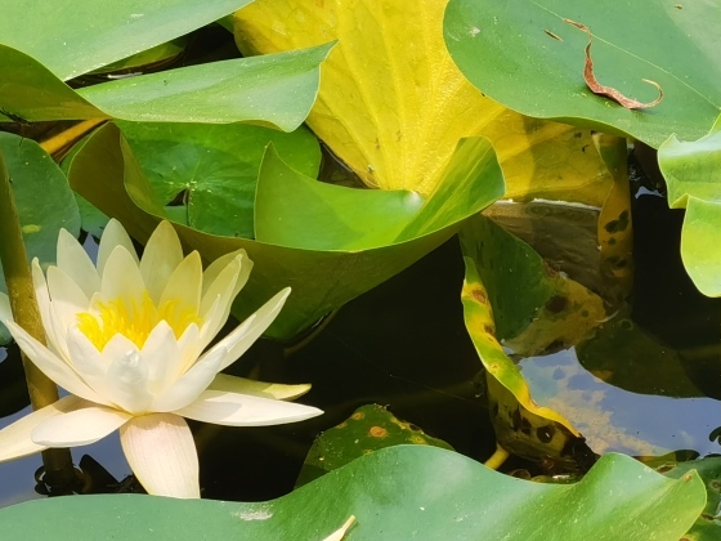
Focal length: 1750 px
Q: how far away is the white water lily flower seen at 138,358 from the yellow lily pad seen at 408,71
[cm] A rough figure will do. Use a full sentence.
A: The distance of the yellow lily pad seen at 408,71 from the white water lily flower seen at 138,358 is about 22 cm.
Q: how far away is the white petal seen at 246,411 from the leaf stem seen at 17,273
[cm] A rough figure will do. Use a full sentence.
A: The distance of the leaf stem seen at 17,273 from the white petal seen at 246,411 is about 10 cm.
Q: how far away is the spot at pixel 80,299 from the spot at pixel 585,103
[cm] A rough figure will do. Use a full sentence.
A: The distance of the spot at pixel 585,103 from the spot at pixel 80,299 is about 19 cm.
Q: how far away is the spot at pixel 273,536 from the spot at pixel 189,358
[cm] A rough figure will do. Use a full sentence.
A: The distance of the spot at pixel 189,358 from the spot at pixel 273,536 is about 9 cm.
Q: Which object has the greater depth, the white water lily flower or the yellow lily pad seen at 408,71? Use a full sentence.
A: In this photo, of the white water lily flower and the yellow lily pad seen at 408,71, the more distant one is the yellow lily pad.
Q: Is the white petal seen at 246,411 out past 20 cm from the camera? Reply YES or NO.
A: YES.
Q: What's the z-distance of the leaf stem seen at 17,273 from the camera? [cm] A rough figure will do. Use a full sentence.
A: The depth of the leaf stem seen at 17,273 is 62 cm.
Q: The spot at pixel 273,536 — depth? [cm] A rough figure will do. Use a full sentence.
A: The camera sees the spot at pixel 273,536 at a depth of 53 cm.
